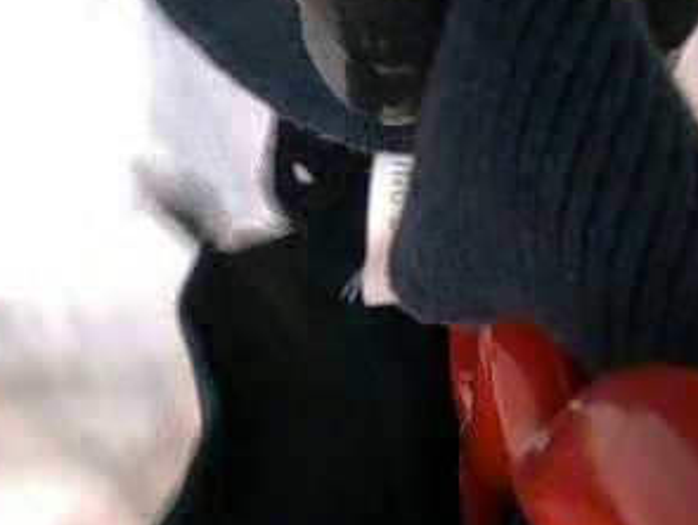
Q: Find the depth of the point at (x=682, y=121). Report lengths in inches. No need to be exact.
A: Approximately 2 in.
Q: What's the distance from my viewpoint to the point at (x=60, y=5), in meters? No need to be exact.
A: Approximately 0.70 m.
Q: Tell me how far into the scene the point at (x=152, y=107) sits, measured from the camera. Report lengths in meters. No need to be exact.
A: Approximately 0.73 m.
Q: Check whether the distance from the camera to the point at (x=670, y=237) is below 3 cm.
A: No.
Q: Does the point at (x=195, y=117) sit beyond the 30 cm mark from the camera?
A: Yes.
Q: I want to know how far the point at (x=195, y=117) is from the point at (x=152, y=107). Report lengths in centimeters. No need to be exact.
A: Approximately 3 cm.
